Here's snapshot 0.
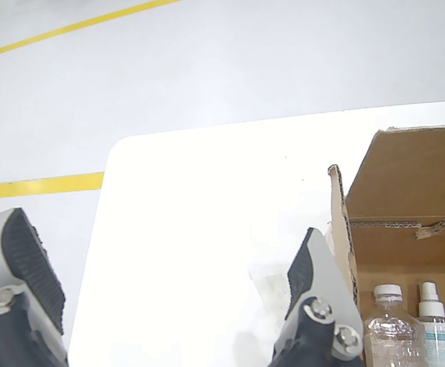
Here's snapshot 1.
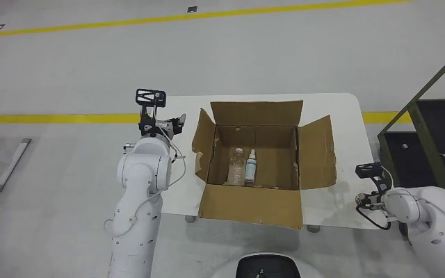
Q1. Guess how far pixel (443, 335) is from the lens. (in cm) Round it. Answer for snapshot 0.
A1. Roughly 34 cm

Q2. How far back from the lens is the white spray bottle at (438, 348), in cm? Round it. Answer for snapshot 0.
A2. Roughly 33 cm

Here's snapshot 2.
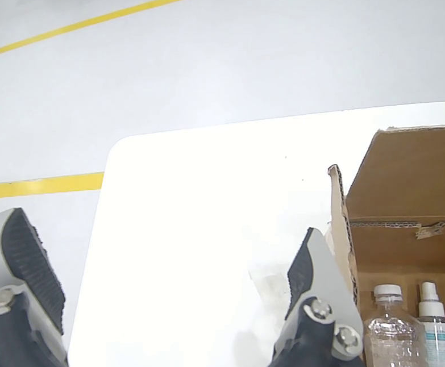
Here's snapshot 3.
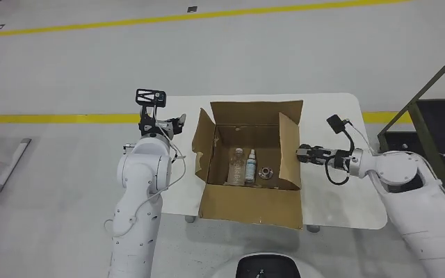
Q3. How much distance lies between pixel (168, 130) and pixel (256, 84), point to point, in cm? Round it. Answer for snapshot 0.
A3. Roughly 50 cm

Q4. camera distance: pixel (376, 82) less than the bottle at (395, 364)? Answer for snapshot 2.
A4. Nope

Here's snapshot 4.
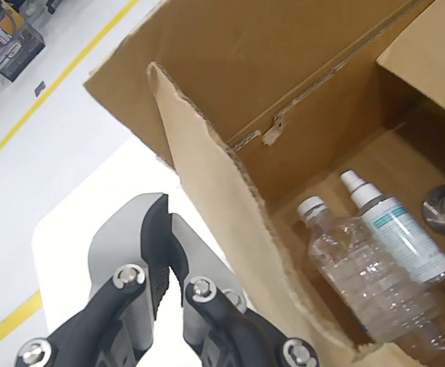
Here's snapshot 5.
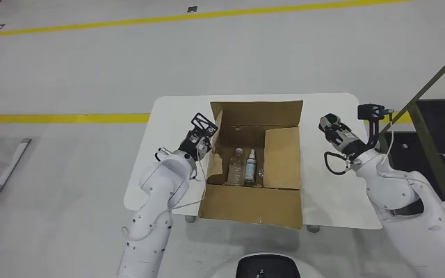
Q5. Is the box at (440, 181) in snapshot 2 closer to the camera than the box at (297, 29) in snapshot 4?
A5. Nope

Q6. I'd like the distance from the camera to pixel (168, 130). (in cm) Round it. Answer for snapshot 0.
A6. Roughly 141 cm

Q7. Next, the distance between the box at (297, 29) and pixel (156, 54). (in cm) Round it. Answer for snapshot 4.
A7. Roughly 10 cm

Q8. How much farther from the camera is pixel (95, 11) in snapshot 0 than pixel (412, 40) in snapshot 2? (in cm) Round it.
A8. 58 cm

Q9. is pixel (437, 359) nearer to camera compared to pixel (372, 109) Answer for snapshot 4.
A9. Yep

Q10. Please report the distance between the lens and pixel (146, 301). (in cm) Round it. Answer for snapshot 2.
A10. Roughly 42 cm

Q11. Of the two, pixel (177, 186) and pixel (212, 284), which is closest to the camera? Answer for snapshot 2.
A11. Pixel (212, 284)

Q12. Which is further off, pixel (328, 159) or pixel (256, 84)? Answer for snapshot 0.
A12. Pixel (256, 84)

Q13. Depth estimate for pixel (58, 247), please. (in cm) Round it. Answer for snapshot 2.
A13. Roughly 113 cm

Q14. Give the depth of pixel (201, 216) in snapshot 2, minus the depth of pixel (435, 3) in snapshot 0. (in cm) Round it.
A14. -118 cm

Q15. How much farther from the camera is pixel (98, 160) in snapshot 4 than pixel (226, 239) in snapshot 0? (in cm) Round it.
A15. 97 cm

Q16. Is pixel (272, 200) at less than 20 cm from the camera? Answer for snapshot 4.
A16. Nope

